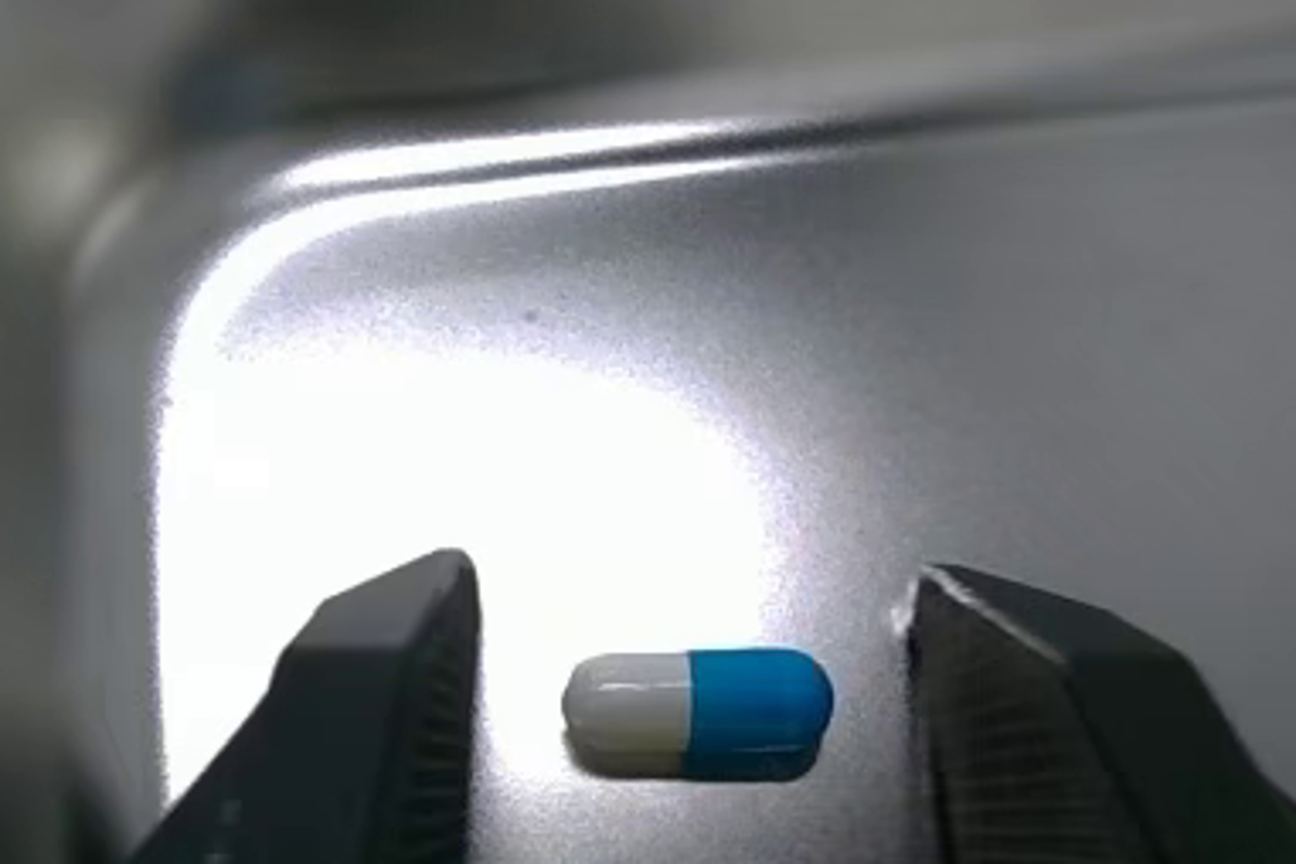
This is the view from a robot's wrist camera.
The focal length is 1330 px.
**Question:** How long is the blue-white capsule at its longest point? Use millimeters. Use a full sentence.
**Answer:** In real life, the blue-white capsule is about 21mm long.

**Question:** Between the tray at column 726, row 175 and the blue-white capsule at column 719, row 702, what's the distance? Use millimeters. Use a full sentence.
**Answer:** The real-world distance between the tray at column 726, row 175 and the blue-white capsule at column 719, row 702 is approximately 51mm.

